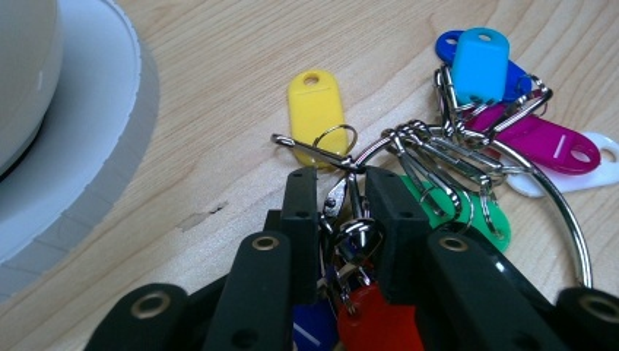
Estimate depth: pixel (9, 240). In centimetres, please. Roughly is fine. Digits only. 10
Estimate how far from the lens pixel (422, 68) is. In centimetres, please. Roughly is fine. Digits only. 14
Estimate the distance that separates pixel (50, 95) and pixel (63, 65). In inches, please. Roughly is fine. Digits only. 2
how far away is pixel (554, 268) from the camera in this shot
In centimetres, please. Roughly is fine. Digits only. 10
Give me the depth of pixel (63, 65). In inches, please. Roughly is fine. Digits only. 5
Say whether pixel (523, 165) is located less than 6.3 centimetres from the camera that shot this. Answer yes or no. no
